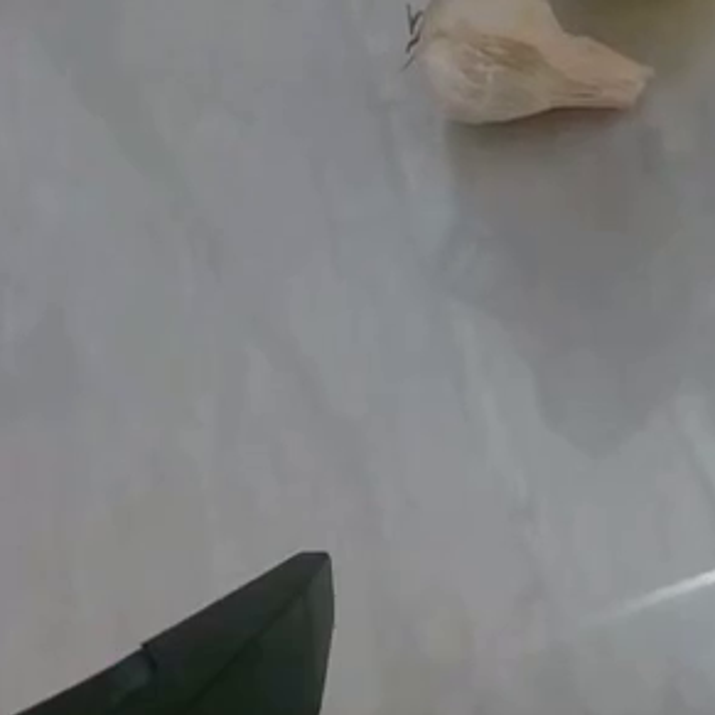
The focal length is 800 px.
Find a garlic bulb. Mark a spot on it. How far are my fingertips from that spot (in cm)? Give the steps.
Where the fingertips would meet: pixel (543, 584), depth ≈ 10.9 cm
Garlic bulb: pixel (512, 70), depth ≈ 21.0 cm
Ahead = object depth - fingertip depth = 21.0 - 10.9 = 10.1 cm
Right of the fingertips ≈ 0.2 cm
Down from the fingertips ≈ -11.8 cm
Straight-line distance = √(ahead² + right² + down²) = √(10.1² + 0.2² + (-11.8)²) = 15.5 cm
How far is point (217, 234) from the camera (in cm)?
24.1
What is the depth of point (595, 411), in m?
0.196
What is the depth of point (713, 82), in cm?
23.1
